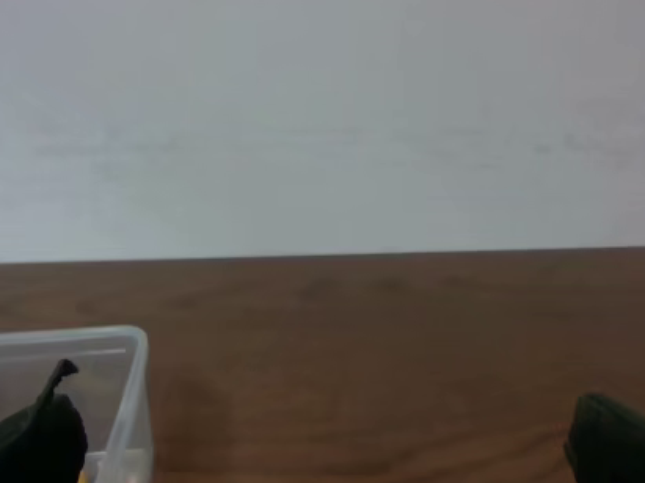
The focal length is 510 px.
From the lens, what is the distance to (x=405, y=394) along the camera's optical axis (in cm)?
41.0

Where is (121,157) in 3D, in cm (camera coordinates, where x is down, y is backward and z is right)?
(-9.5, -57.9, -22.9)

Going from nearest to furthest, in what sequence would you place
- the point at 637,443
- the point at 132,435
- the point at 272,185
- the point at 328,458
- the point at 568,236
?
1. the point at 637,443
2. the point at 132,435
3. the point at 328,458
4. the point at 272,185
5. the point at 568,236

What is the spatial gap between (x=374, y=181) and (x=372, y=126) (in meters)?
0.065

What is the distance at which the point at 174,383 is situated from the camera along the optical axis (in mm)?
427

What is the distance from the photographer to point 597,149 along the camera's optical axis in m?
0.599

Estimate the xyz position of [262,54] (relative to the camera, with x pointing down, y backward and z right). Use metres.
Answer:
(-0.197, -0.537, -0.063)

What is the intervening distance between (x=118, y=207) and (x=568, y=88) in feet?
1.756

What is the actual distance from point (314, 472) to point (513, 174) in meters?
0.427

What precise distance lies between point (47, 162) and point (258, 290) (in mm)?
283

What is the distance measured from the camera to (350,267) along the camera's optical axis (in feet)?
2.017

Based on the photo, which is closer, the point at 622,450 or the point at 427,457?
the point at 622,450

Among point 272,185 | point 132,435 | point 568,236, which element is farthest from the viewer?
point 568,236

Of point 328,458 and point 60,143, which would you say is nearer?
point 328,458

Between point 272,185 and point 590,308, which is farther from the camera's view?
point 272,185

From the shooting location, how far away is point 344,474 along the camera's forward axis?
34.0 centimetres

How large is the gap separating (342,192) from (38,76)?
1.159ft

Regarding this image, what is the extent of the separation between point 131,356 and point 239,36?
352 mm

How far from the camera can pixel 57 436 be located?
0.285ft

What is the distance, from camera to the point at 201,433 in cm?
37.6

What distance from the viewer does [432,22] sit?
532 mm

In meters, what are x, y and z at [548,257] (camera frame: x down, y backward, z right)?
(0.020, -0.628, 0.279)

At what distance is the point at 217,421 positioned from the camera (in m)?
0.388
